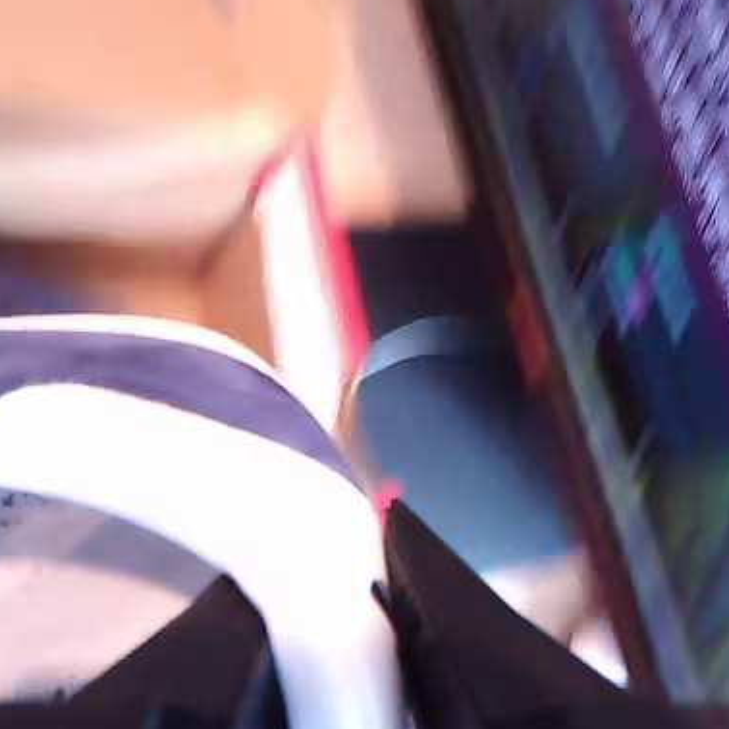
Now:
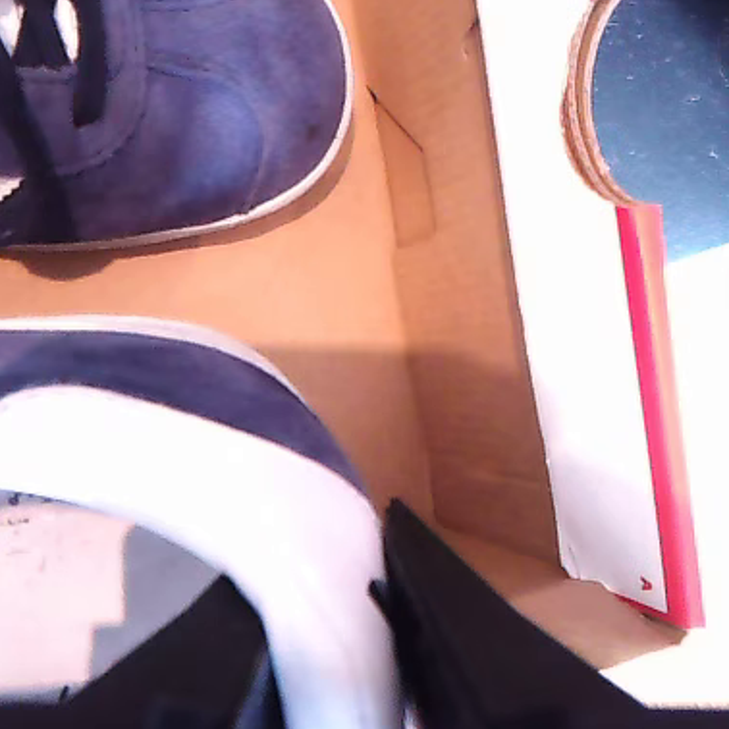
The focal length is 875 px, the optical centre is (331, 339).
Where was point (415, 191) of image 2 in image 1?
hidden
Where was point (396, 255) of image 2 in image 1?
hidden
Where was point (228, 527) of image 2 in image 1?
moved
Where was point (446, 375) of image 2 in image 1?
hidden
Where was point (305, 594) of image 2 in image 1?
moved
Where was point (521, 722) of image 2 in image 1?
on the gripper
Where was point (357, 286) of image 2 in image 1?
hidden
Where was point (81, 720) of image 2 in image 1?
on the gripper
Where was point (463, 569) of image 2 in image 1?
on the gripper
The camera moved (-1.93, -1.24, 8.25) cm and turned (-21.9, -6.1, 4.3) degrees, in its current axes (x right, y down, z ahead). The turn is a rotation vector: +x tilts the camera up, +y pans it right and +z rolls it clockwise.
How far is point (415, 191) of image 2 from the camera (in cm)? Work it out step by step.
Same point in image 1: hidden, so can't triangulate
Depth ≈ 25.1 cm
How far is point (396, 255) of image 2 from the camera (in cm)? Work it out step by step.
Same point in image 1: hidden, so can't triangulate
Depth ≈ 26.8 cm
